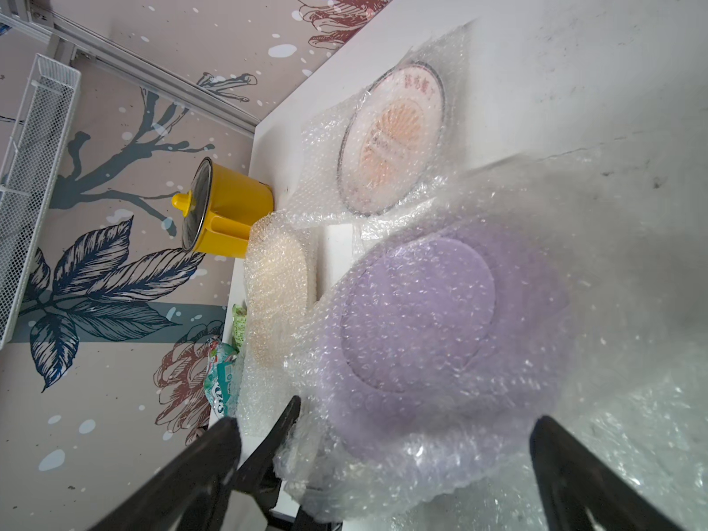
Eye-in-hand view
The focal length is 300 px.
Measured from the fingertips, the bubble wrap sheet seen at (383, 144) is 34 centimeters away.
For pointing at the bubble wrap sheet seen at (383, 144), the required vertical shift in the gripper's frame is up.
